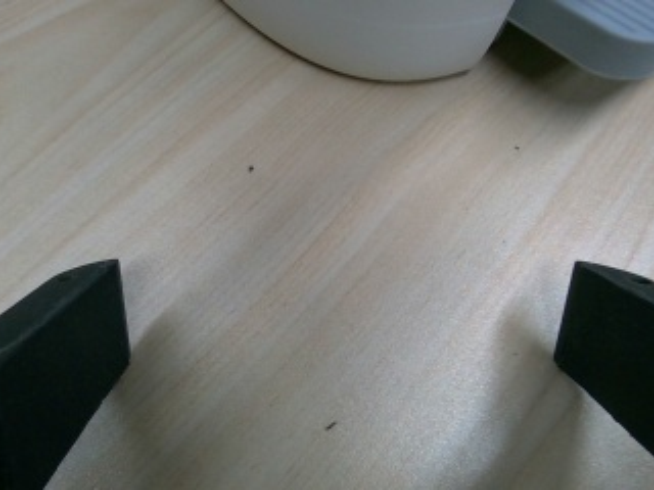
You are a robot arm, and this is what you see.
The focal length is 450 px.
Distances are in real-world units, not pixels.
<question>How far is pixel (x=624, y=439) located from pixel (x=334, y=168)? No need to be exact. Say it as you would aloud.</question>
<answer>nine centimetres</answer>
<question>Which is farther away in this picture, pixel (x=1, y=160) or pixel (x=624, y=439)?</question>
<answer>pixel (x=1, y=160)</answer>
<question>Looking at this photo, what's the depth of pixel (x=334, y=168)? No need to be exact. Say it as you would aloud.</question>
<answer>twelve centimetres</answer>
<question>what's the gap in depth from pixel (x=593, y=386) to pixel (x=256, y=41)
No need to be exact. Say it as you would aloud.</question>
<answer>six centimetres</answer>
